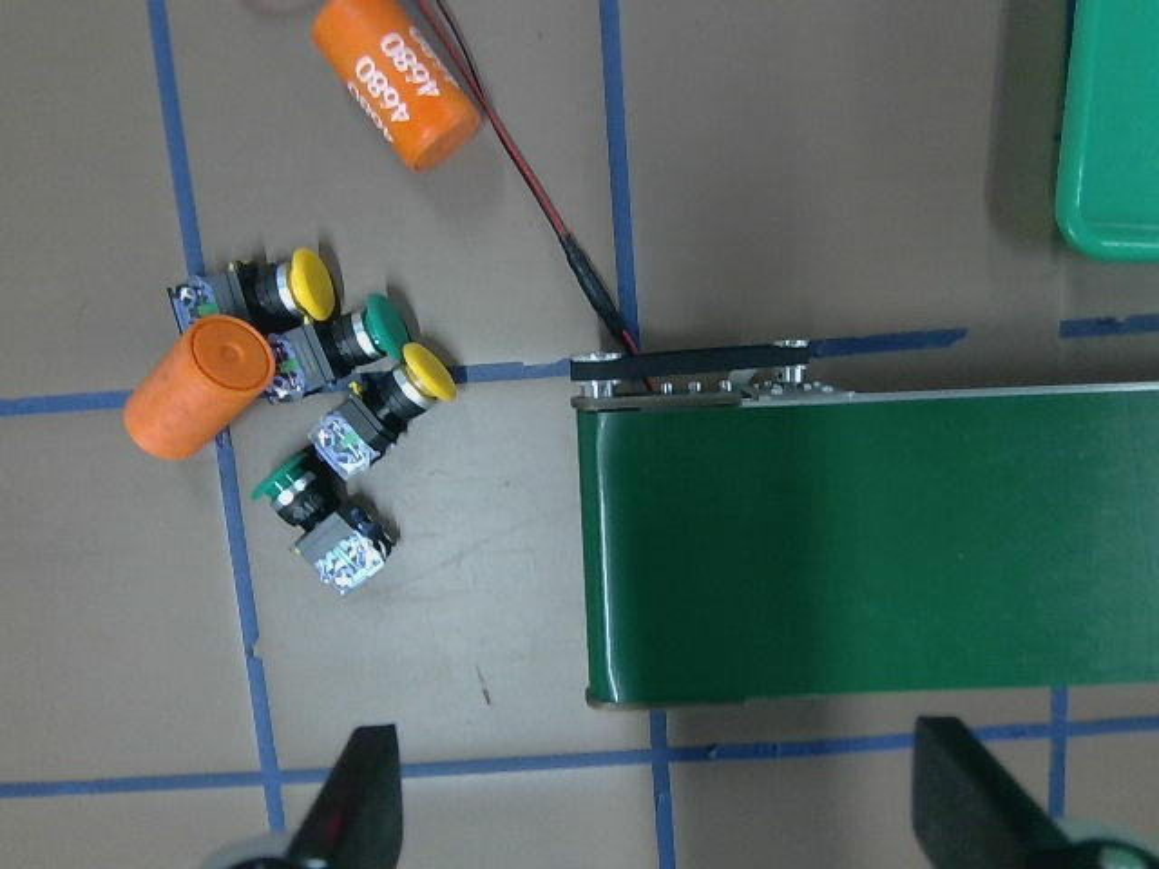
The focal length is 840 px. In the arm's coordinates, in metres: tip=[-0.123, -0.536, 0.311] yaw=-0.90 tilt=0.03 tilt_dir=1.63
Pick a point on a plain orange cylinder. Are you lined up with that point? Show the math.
Plain orange cylinder: pixel (220, 366)
Going straight down, the gripper lands at: (626, 504)
Offset right in the image ≈ -0.202 m
Offset up in the image ≈ 0.071 m
Image right, in the arm's axes = (cos(yaw), sin(yaw)) = (cos(-0.90), sin(-0.90)) = (0.622, -0.783)
Image up, in the arm's axes = (-sin(yaw), cos(yaw)) = (0.783, 0.622)
Move = offset right × image right + offset up × image up = -0.202 × (0.622, -0.783) + 0.071 × (0.783, 0.622) = (-0.070, 0.202) m
Goal = tip + move = (-0.123, -0.536) + (-0.070, 0.202) = (-0.193, -0.334) m
Distance to move = √((-0.070)² + 0.202²) = 0.214 m
Lined up (within 0.02 m)? 0.214 ≥ 0.02, so no
